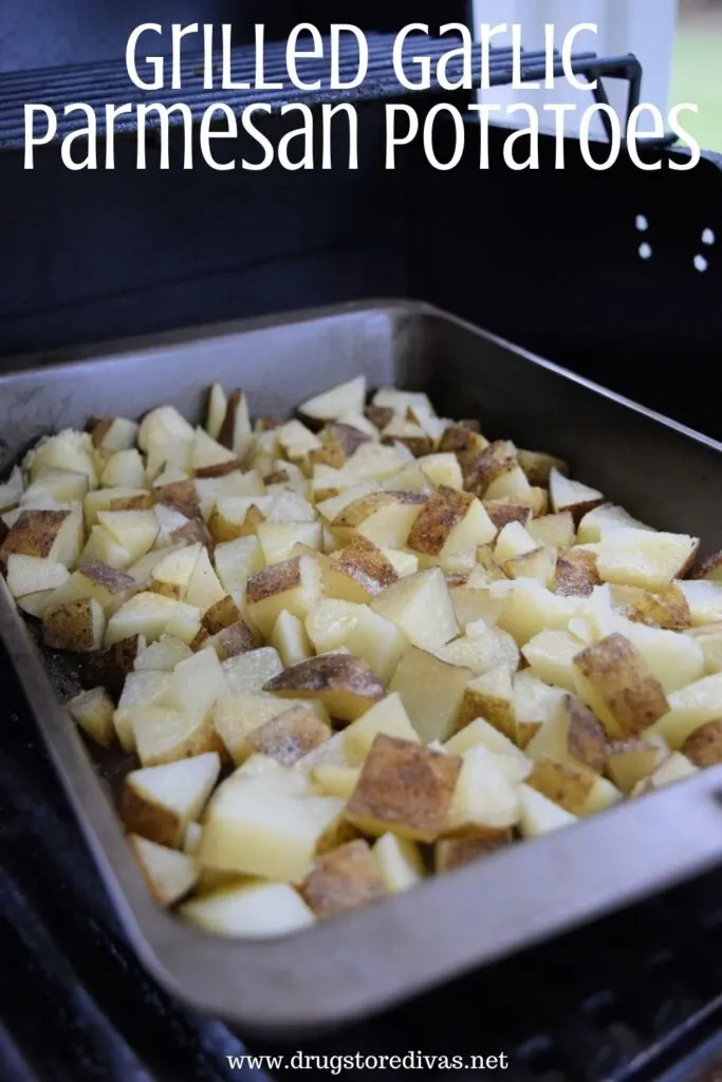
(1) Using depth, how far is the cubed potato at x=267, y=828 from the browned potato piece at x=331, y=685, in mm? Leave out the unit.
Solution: 53
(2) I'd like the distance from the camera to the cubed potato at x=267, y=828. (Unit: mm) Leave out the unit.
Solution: 342
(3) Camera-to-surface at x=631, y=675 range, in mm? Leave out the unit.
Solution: 380
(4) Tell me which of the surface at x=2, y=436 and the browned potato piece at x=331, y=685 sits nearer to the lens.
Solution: browned potato piece at x=331, y=685
